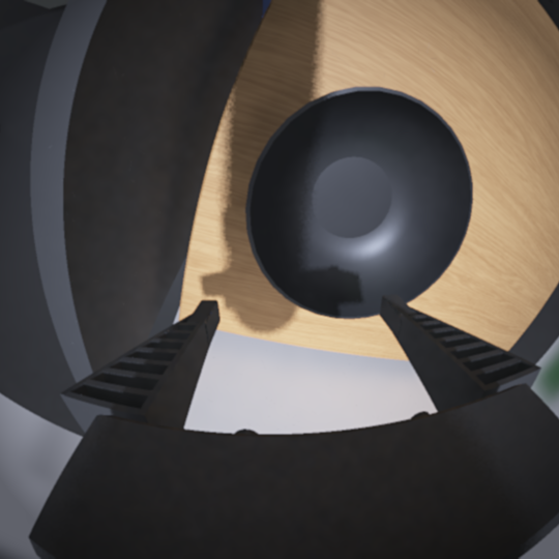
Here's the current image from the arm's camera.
[INFO] L/R of the bowl near 358,202 w.r.t. gripper: Right.
[INFO] gripper translation to pixel 255,127: Left by 0.031 metres, then up by 0.112 metres, then forward by 0.103 metres.
[INFO] forward gripper travel left to the bowl near 358,202: 0.120 metres.
